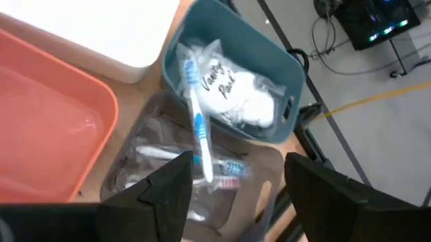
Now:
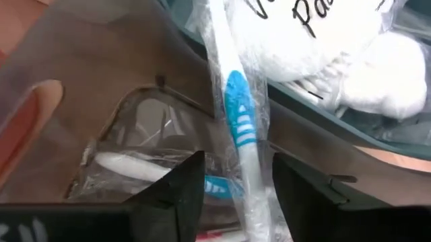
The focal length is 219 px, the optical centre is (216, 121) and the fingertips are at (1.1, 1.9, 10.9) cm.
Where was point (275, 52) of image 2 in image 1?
[212, 103]
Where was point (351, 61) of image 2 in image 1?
[242, 105]
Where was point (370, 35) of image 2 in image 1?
[248, 95]
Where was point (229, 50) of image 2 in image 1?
[196, 104]
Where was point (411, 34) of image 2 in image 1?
[266, 89]
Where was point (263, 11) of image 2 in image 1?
[208, 87]
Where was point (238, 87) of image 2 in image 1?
[199, 119]
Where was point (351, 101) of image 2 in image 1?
[246, 120]
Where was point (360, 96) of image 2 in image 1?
[248, 118]
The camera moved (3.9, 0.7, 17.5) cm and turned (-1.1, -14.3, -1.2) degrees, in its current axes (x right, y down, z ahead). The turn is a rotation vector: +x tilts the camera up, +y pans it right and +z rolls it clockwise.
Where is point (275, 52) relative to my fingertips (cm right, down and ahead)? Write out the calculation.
Match in image 1: (212, 103)
Lens distortion: small
Without the rotation = (212, 103) rotated by (1.1, 14.3, 1.2) degrees = (268, 99)
Parallax in y = 99 − 52 = 47 px
Pixels from centre = 99 − 121 = -22 px
Depth = (focal length × move down − pixels from centre × move ahead) ÷ parallax = (219 × 0.7 − (-22) × 17.5) ÷ 47 = (153.3 − (-385)) ÷ 47 = 538.3 ÷ 47 = 11.5 cm
Right of the camera = (x − centre x) × depth ÷ focal length = (275 − 216) × 11.5 ÷ 219 = 3.1 cm
Down from the camera = (y − centre y) × depth ÷ focal length = (52 − 121) × 11.5 ÷ 219 = -3.6 cm
From the fingertips = (right, down, depth) − fingertips = (3.1, -3.6, 11.5) − (1.1, 1.9, 10.9) = (2.0, -5.5, 0.6) cm
Between the fingers? no
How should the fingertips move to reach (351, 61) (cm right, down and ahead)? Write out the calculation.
Match in image 1: (242, 105)
Lens distortion: small
Without the rotation = (242, 105) rotated by (1.1, 14.3, 1.2) degrees = (301, 101)
Parallax in x = 301 − 351 = -50 px
Pixels from centre = 301 − 216 = 85 px
Depth = (focal length × move right − pixels from centre × move ahead) ÷ parallax = (219 × 3.9 − 85 × 17.5) ÷ (-50) = (854.1 − 1487.5) ÷ (-50) = -633.4 ÷ (-50) = 12.7 cm
Right of the camera = (x − centre x) × depth ÷ focal length = (351 − 216) × 12.7 ÷ 219 = 7.8 cm
Down from the camera = (y − centre y) × depth ÷ focal length = (61 − 121) × 12.7 ÷ 219 = -3.5 cm
From the fingertips = (right, down, depth) − fingertips = (7.8, -3.5, 12.7) − (1.1, 1.9, 10.9) = (6.7, -5.4, 1.8) cm
Between the fingers? no
